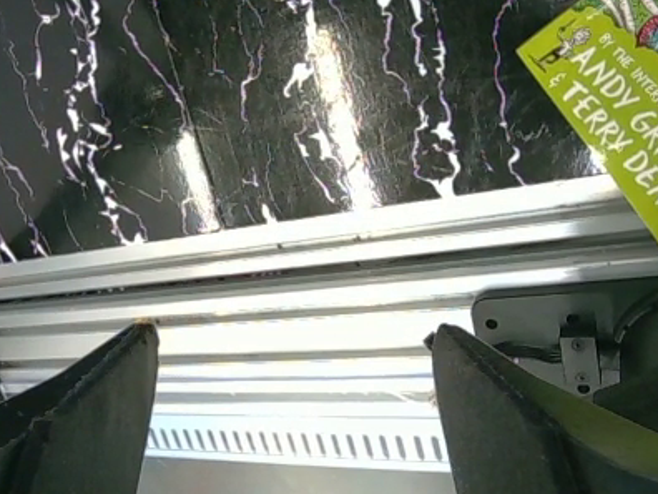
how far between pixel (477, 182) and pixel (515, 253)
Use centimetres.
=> roughly 4.6 centimeters
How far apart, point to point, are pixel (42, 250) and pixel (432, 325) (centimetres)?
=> roughly 28.6 centimeters
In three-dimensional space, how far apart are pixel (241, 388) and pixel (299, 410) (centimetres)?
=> roughly 4.4 centimeters
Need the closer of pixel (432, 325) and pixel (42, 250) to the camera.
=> pixel (432, 325)
